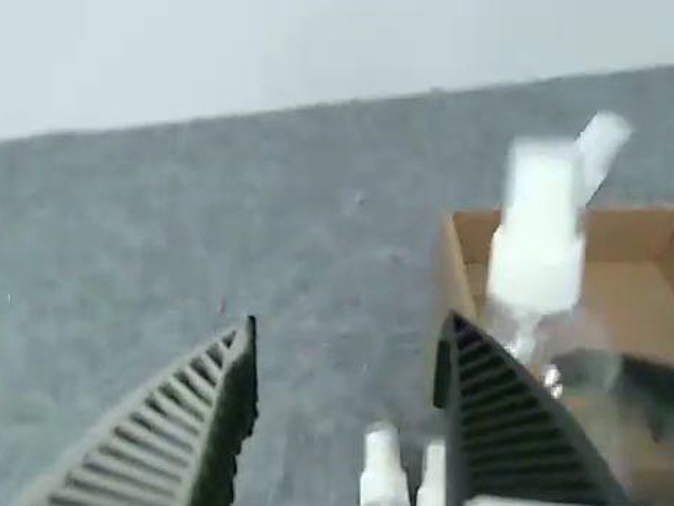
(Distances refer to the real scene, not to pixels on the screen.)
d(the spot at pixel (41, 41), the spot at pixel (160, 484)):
44 centimeters
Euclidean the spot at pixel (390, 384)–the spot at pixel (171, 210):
20 centimeters
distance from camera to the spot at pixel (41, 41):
44 centimeters
